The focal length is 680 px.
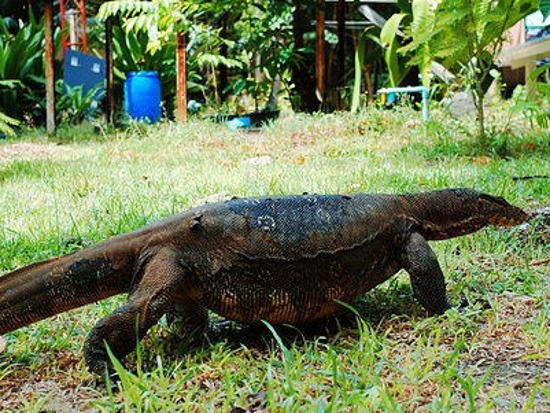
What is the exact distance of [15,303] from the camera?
2216 millimetres

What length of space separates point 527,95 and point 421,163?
550 cm

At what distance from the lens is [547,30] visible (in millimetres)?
14799

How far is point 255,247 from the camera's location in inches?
93.8

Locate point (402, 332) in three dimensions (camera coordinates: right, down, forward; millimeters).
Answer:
(475, 470, 2518)

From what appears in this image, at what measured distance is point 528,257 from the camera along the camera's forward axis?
3.25 meters

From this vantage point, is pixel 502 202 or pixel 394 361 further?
pixel 502 202

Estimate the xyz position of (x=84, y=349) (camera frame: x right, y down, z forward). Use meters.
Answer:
(-0.62, 0.46, 2.22)

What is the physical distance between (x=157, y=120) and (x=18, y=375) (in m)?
9.31

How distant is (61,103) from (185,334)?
39.3ft

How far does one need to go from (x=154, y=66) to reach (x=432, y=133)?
7584 mm

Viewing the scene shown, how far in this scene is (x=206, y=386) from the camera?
2.15m

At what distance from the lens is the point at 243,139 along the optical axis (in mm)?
8229

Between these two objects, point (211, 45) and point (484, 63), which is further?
point (211, 45)

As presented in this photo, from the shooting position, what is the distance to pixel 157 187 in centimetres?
503

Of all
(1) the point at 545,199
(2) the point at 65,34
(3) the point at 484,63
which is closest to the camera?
(1) the point at 545,199

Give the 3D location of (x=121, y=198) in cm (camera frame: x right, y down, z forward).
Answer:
(-105, -6, 466)

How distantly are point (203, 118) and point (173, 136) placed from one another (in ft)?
7.48

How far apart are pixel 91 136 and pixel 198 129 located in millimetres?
1988

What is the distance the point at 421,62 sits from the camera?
7.19 m

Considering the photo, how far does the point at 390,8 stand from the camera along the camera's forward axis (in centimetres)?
1692

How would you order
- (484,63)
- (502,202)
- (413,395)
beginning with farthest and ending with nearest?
1. (484,63)
2. (502,202)
3. (413,395)

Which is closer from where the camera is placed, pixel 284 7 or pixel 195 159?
pixel 195 159
